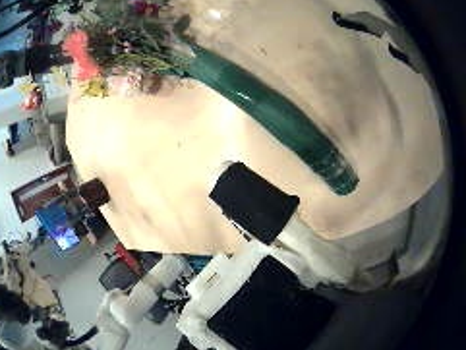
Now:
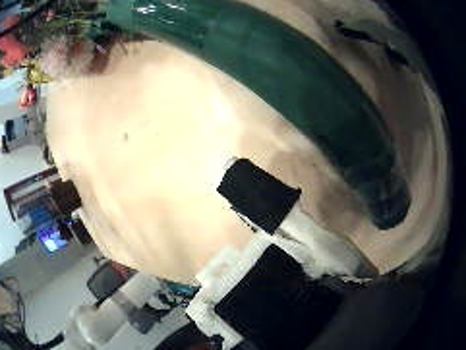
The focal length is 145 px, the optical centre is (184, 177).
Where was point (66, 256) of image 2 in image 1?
[79, 253]
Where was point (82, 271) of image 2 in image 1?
[95, 267]
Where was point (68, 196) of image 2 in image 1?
[95, 193]
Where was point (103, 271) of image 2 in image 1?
[115, 267]
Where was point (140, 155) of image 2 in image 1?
[190, 157]
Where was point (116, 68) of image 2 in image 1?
[170, 93]
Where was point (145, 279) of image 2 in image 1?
[172, 262]
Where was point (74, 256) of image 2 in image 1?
[87, 252]
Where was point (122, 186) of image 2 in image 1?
[168, 179]
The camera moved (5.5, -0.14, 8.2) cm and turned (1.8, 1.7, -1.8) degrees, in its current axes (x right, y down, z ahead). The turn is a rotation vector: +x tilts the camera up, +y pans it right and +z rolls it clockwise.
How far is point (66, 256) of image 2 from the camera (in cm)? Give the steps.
Match in image 1: (79, 253)
Lens distortion: too large to triangulate
Depth ~ 211.6 cm
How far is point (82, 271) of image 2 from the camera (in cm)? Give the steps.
Match in image 1: (95, 267)
Lens distortion: too large to triangulate
Depth ~ 207.5 cm
